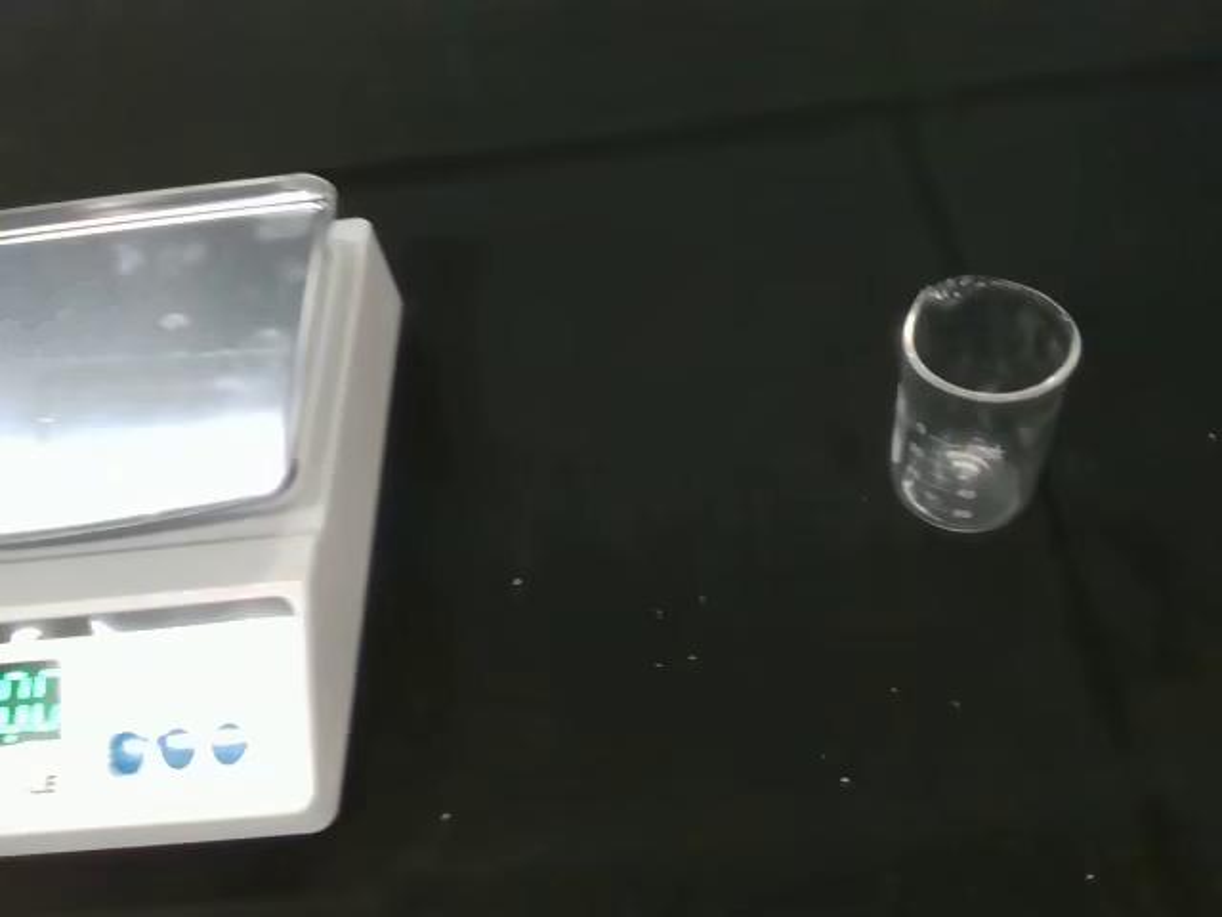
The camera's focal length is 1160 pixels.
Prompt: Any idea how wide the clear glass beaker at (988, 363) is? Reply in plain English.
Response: A gripper closing on the clear glass beaker at (988, 363) needs an opening of about 53 mm.

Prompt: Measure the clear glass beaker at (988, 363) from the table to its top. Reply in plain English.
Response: The clear glass beaker at (988, 363) rises 73 mm from the table.

